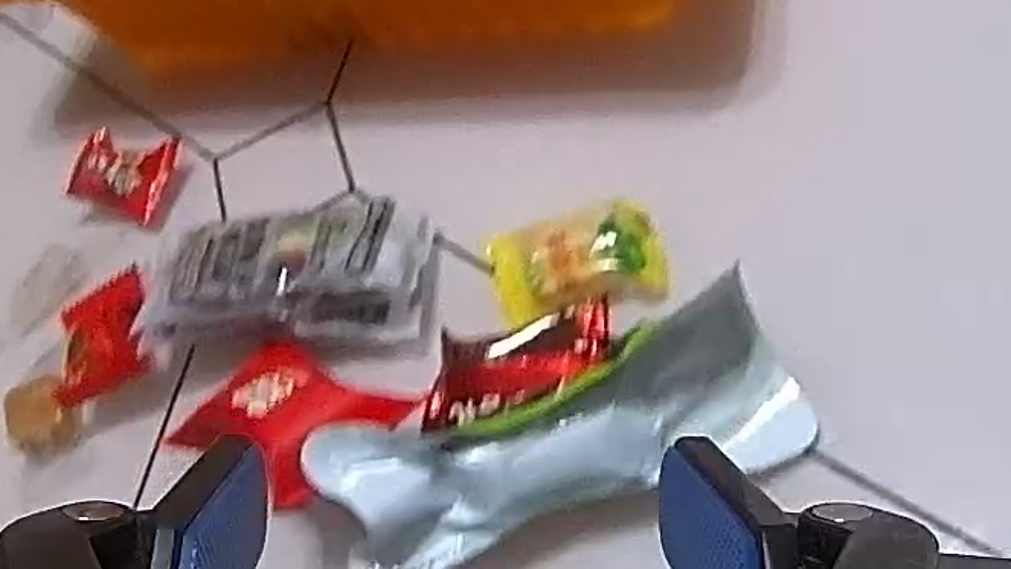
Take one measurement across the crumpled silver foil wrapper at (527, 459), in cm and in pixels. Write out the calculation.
Physical span: about 10.9 cm
Edges: (361, 526), (779, 360)
Apparent span = sqrt((779 - 361)^2 + (526 - 360)^2) = 450 px
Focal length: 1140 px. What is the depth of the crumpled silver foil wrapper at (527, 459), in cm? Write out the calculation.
Distance from the camera = focal length * physical span / apparent span = 1140 * 10.9 / 450 = 27.6 cm
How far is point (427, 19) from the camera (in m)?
0.385
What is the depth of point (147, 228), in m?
0.390
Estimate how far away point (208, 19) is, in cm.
40.8
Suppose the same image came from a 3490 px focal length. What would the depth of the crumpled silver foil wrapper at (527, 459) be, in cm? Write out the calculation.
Distance from the camera = focal length * physical span / apparent span = 3490 * 10.9 / 450 = 84.5 cm
